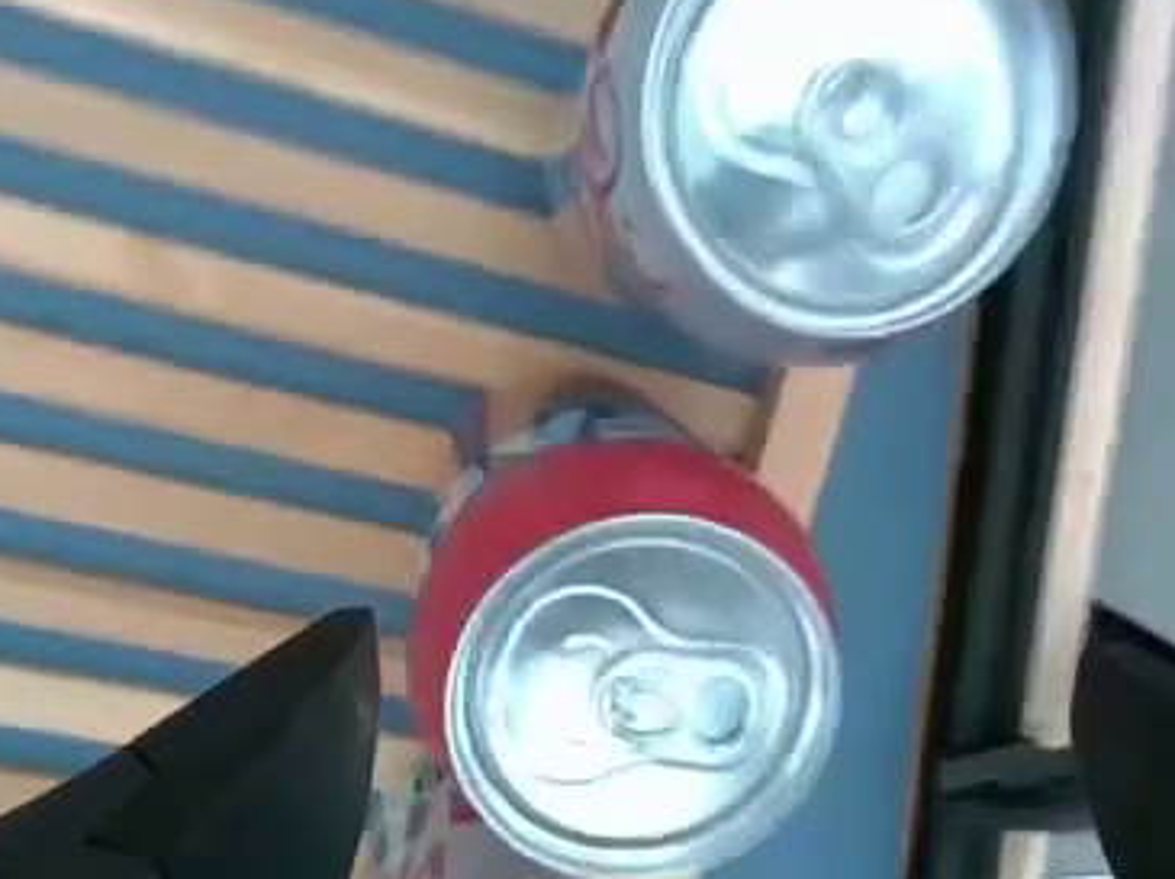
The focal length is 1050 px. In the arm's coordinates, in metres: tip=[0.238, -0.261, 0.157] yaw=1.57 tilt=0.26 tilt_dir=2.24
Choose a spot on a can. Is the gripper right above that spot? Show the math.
Can: at (619, 626)
Going straight down, the gripper lands at: (674, 606)
Gap right in the image ≈ -0.007 m
Gap up in the image ≈ -0.002 m
Image right, in the arm's axes = (cos(yaw), sin(yaw)) = (cos(1.57), sin(1.57)) = (0.001, 1.000)
Image up, in the arm's axes = (-sin(yaw), cos(yaw)) = (-1.000, 0.001)
Move = gap right × image right + gap up × image up = -0.007 × (0.001, 1.000) + (-0.002) × (-1.000, 0.001) = (0.002, -0.007) m
New position = tip + move = (0.238, -0.261) + (0.002, -0.007) = (0.240, -0.268) m
Distance to move = √(0.002² + (-0.007)²) = 0.007 m
Lined up (within 0.02 m)? 0.007 < 0.02, so yes
